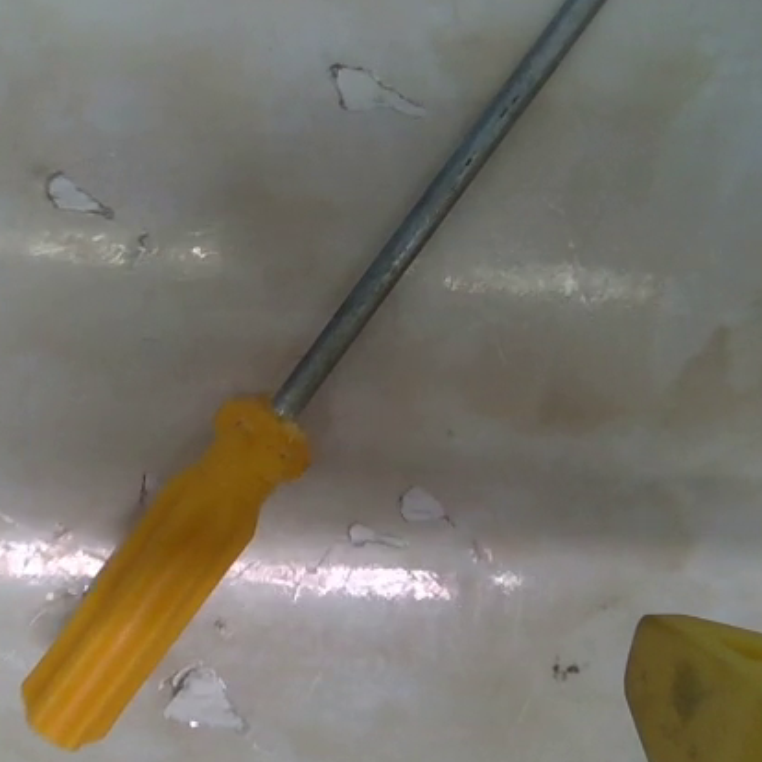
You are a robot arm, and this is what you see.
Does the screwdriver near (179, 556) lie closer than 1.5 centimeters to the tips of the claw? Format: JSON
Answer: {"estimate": false}
